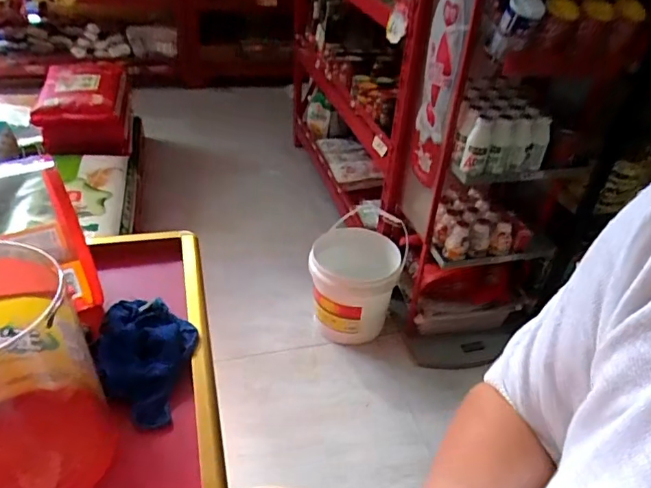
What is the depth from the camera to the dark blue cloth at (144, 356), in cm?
52.8
